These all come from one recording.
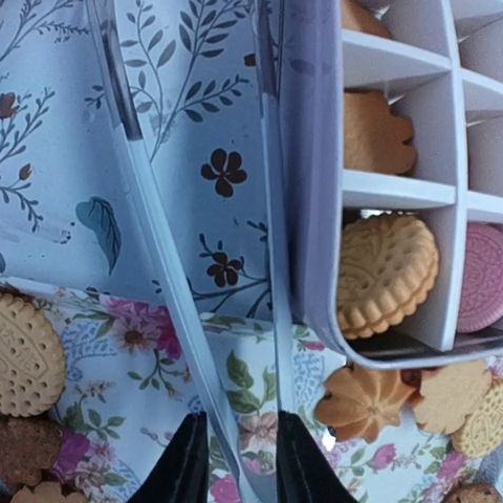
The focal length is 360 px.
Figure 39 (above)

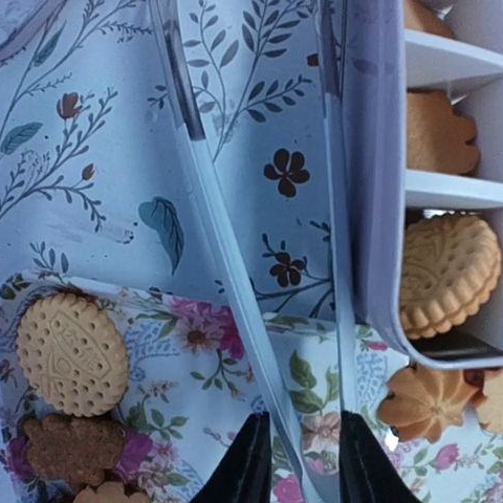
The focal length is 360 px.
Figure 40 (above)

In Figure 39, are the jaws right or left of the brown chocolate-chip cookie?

Right

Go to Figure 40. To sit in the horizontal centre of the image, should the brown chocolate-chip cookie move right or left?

Right

